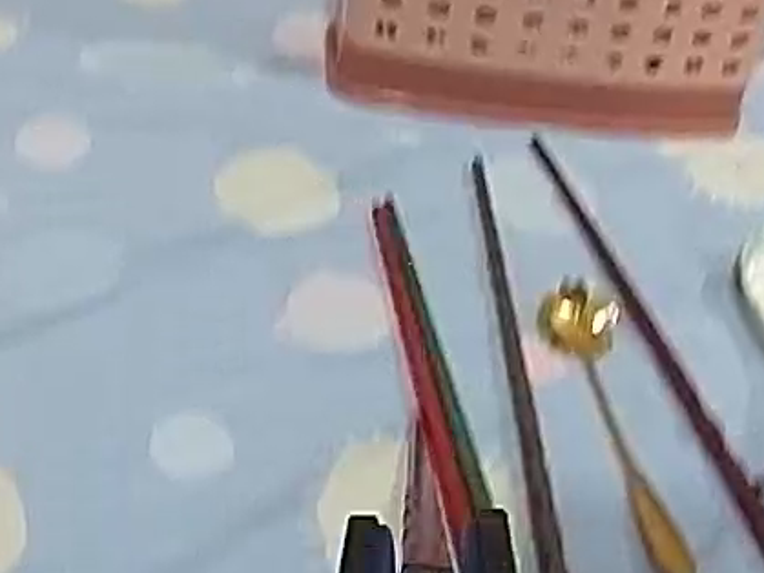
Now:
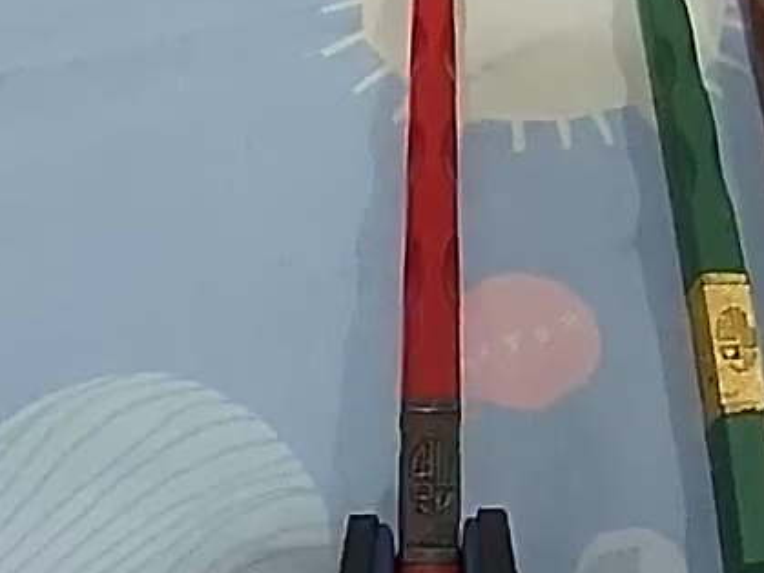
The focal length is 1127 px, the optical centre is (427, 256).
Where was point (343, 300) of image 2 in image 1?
out of view
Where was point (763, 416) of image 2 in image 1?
out of view
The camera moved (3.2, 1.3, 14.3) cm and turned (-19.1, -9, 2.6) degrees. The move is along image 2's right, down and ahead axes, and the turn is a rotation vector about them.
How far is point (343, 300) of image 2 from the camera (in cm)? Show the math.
In image 1: out of view, so can't triangulate
Estimated depth ≈ 14.8 cm
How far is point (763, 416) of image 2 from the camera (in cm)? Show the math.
In image 1: out of view, so can't triangulate
Estimated depth ≈ 13.6 cm
